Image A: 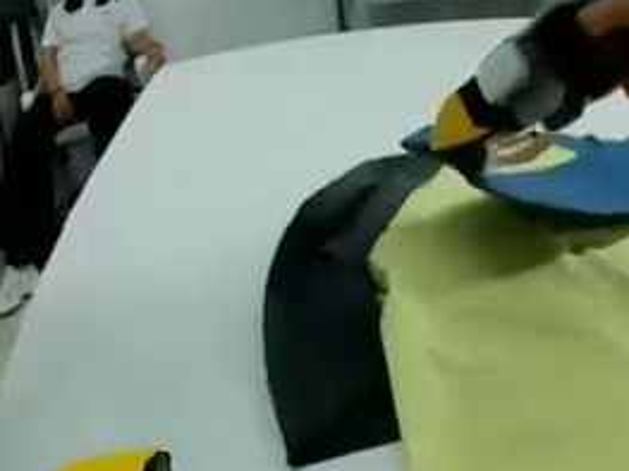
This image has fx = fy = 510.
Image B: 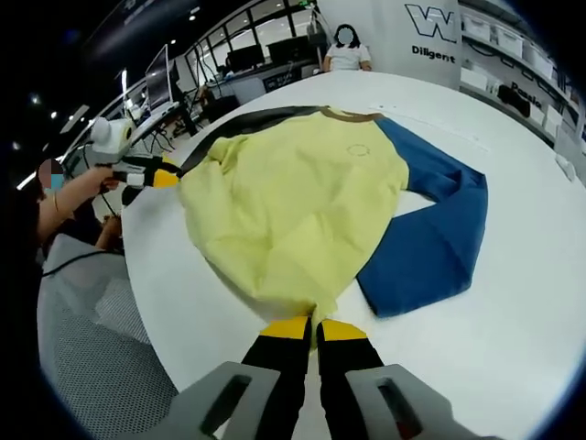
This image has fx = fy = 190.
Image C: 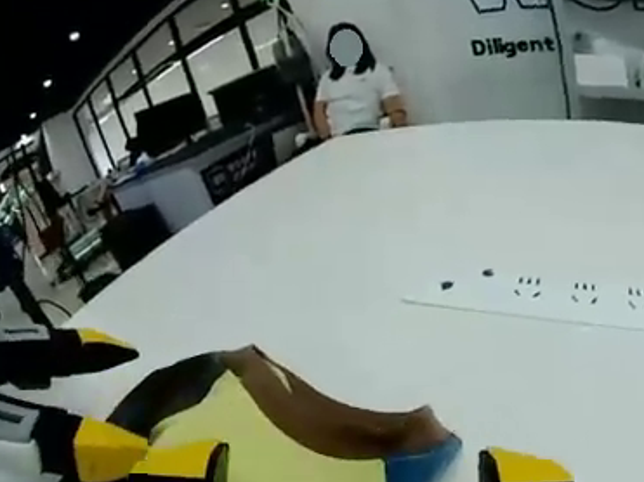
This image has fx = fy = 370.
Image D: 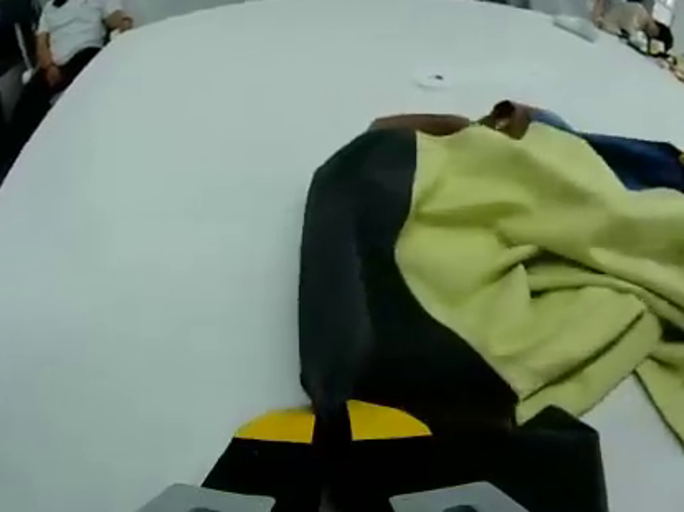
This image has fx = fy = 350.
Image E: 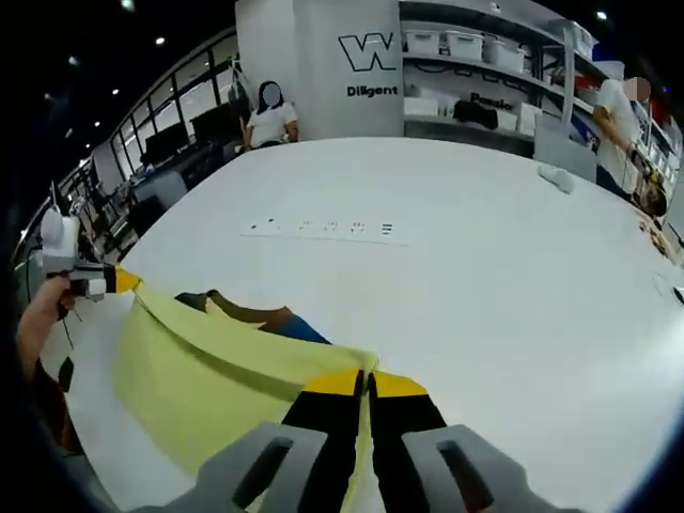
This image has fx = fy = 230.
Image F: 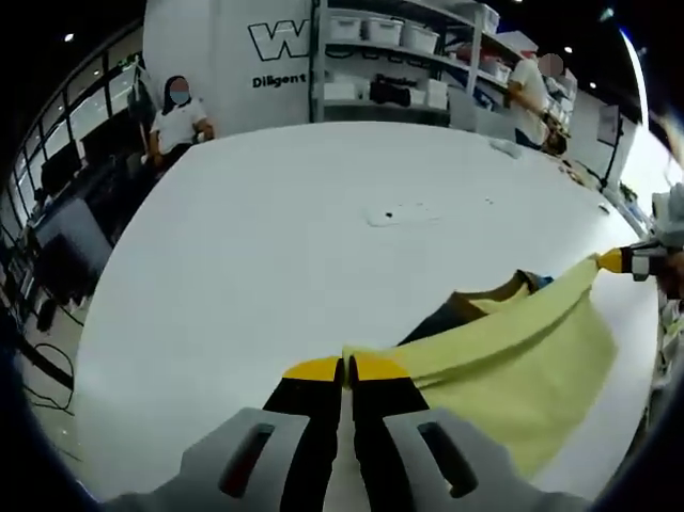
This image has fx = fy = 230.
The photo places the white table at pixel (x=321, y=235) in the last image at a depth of 0.273 m.
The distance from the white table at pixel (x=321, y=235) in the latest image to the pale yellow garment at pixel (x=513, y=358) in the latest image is 0.252 m.
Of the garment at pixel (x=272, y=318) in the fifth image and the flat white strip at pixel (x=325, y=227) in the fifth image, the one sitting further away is the flat white strip.
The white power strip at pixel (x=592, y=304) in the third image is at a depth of 0.189 m.
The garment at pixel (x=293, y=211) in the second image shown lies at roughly 0.204 m from the camera.
